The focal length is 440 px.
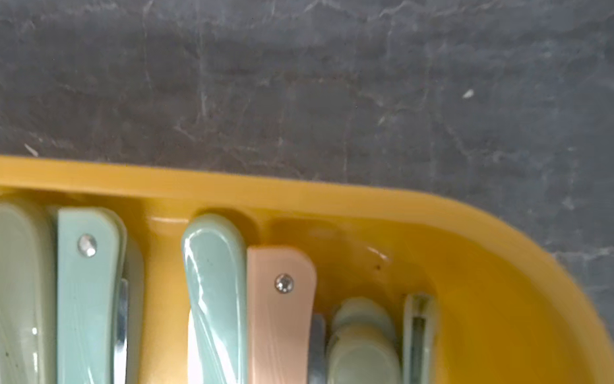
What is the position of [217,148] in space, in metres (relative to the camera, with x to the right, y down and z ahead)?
(-0.032, -0.014, 0.152)

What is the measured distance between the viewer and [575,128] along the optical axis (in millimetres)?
164

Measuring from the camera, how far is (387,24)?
0.509 feet

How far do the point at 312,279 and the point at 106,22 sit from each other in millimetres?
106

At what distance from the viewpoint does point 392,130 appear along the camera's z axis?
0.518 feet

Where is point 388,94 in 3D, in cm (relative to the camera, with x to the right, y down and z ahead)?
(2.5, -3.0, 15.7)

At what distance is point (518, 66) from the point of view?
16.0cm

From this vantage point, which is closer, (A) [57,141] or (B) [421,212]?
(B) [421,212]

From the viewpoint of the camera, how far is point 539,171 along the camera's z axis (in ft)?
0.536

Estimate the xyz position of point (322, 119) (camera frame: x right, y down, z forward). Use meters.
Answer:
(0.004, -0.023, 0.155)

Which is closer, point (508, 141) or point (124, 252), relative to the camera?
point (124, 252)

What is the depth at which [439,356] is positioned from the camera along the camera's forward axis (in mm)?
151

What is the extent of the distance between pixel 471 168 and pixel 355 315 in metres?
0.060

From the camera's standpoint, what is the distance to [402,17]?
15.6 centimetres

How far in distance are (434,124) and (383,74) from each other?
23 mm

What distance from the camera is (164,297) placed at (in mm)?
150

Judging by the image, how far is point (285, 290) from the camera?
0.449ft

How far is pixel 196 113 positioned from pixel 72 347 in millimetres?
82

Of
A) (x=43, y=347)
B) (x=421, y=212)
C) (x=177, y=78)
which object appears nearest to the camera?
(x=421, y=212)

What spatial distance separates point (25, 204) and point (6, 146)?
0.035 meters

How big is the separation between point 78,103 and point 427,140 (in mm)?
120

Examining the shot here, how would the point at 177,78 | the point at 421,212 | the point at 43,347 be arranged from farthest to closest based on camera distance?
the point at 177,78
the point at 43,347
the point at 421,212

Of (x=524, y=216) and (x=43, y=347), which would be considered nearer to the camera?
(x=43, y=347)
